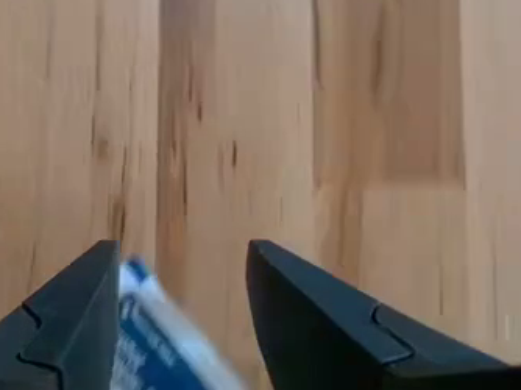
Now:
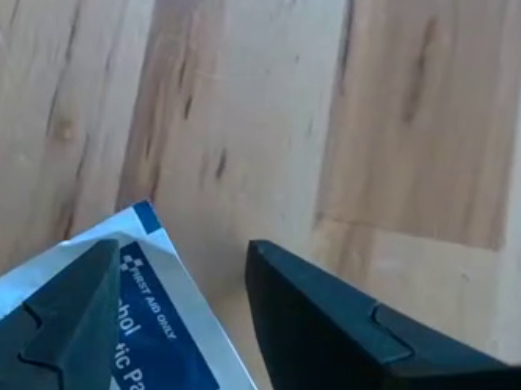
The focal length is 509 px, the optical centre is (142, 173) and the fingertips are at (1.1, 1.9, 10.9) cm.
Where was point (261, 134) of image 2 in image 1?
[261, 125]
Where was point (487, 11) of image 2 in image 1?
out of view
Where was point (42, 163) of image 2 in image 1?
[92, 177]
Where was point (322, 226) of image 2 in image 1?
[321, 191]
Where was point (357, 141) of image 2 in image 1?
[338, 116]
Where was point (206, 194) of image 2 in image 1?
[226, 181]
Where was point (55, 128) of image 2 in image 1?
[98, 148]
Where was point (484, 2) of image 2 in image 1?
out of view
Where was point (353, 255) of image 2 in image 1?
[349, 211]
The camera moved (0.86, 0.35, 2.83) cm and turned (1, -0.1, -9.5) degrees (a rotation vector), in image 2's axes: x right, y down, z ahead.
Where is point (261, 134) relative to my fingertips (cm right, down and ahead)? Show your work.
Match in image 1: (261, 125)
Lens distortion: small
Without the rotation = (261, 125) rotated by (-1, 0.1, 9.5) degrees = (267, 154)
Disparity in y = 154 - 134 = 20 px
Pixels from centre = 154 - 173 = -19 px
Depth = (focal length * move down - pixels from centre * move ahead) / disparity = (509 * 0.35 - (-19) * 2.83) / 20 = (178.15 - (-53.77)) / 20 = 231.92 / 20 = 11.6 cm
Right of the camera = (x - centre x) * depth / focal length = (261 - 142) * 11.6 / 509 = 2.7 cm
Down from the camera = (y - centre y) * depth / focal length = (134 - 173) * 11.6 / 509 = -0.9 cm
From the fingertips = (right, down, depth) - fingertips = (2.7, -0.9, 11.6) - (1.1, 1.9, 10.9) = (1.6, -2.8, 0.7) cm
Would closing now pinch that exact spot? no
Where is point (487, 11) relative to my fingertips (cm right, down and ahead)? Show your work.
Match in image 1: out of view, so can't triangulate
Depth ~ 12.0 cm
Right of the camera = (x - centre x) * depth / focal length = (487 - 142) * 12.0 / 509 = 8.1 cm
Down from the camera = (y - centre y) * depth / focal length = (11 - 173) * 12.0 / 509 = -3.8 cm
From the fingertips = (right, down, depth) - fingertips = (8.1, -3.8, 12.0) - (1.1, 1.9, 10.9) = (7.0, -5.7, 1.1) cm
Would closing now pinch that exact spot? no
